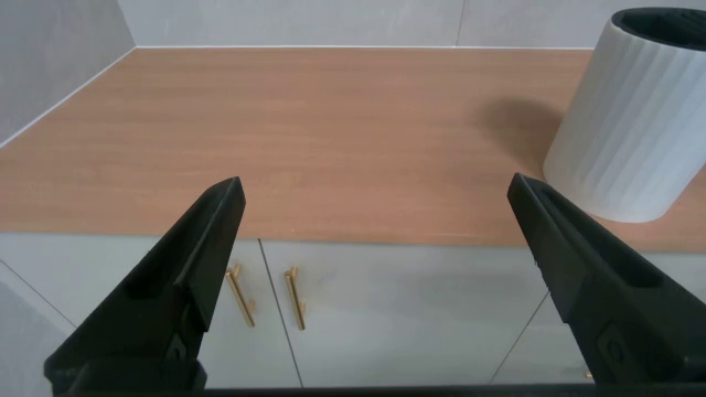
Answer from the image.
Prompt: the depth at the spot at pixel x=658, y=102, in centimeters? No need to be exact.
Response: Estimated at 35 centimeters.

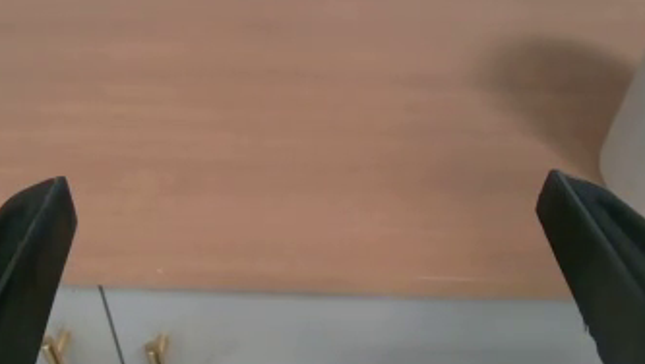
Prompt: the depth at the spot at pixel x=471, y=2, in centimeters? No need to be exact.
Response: Estimated at 80 centimeters.

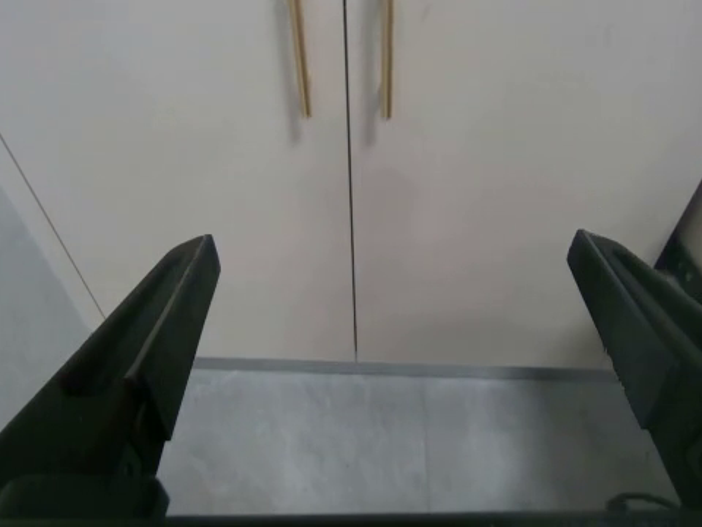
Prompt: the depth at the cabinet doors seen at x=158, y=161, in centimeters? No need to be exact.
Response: Estimated at 58 centimeters.

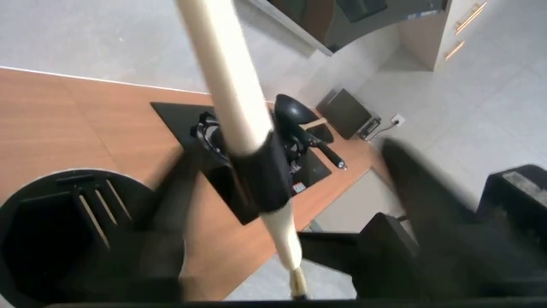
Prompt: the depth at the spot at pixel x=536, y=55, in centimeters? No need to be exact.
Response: Estimated at 158 centimeters.

